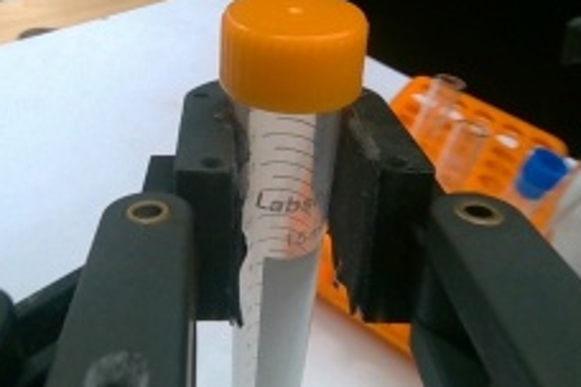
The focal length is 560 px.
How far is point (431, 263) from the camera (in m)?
0.073
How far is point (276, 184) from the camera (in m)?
0.091
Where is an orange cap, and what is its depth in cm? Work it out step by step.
Pixel: (294, 31)
Opposite edges: (223, 48), (363, 55)
Apparent span = sqrt((363 - 223)^2 + (55 - 48)^2) = 140 px
Real span: about 2.2 cm
Depth = focal length * real span / apparent span = 560 * 2.2 / 140 = 8.8 cm
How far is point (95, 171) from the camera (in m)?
0.349
